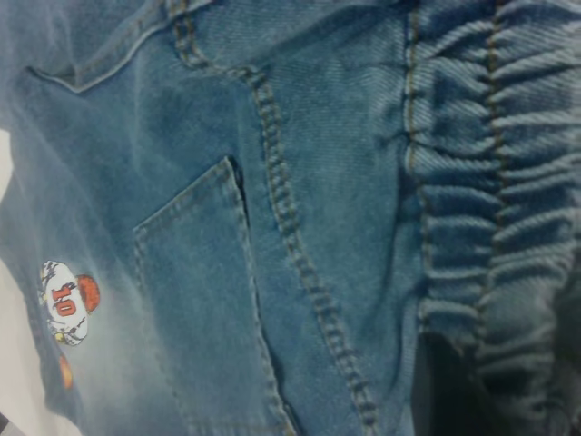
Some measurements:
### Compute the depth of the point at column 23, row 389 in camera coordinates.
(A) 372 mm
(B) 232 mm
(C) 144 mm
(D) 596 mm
D

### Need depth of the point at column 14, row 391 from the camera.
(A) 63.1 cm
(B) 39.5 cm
A

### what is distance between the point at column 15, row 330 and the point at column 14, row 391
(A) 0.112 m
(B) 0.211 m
A

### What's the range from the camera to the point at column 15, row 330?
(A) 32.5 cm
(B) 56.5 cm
B

